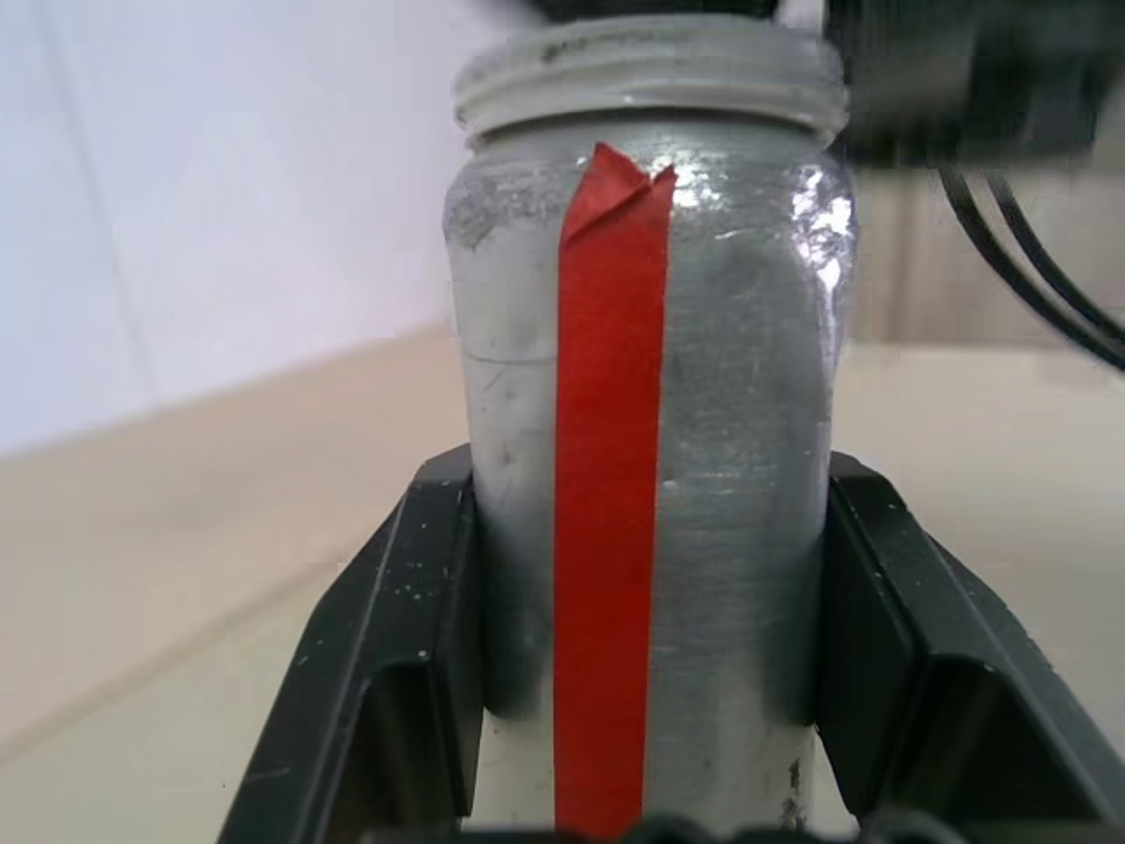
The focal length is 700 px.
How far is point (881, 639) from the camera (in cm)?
6.3
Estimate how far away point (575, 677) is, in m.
0.066
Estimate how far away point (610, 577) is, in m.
0.065
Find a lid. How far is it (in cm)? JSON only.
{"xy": [712, 62], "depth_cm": 5.9}
